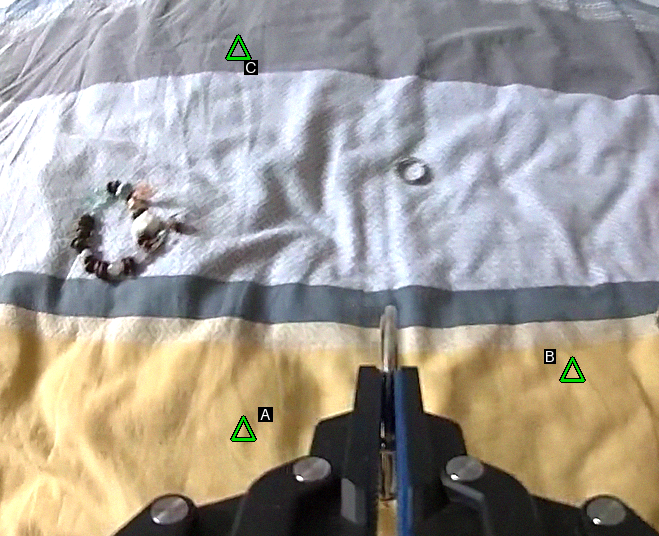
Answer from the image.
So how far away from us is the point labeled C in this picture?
Around 35.8 cm.
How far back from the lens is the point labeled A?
Around 20.9 cm.
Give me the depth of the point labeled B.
Around 22.2 cm.
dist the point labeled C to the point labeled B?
Around 35.2 cm.
